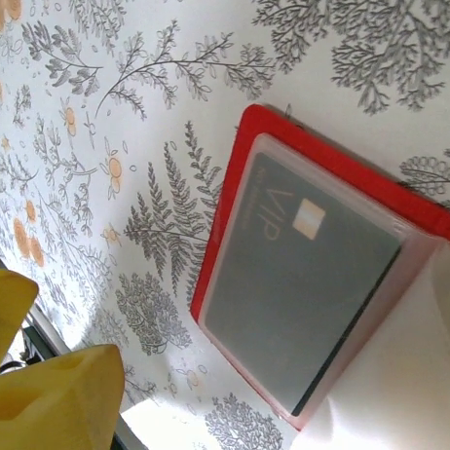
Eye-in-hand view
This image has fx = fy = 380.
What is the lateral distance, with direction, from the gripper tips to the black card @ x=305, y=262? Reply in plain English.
0.6 inches right or so.
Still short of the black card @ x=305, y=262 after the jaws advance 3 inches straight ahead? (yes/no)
no
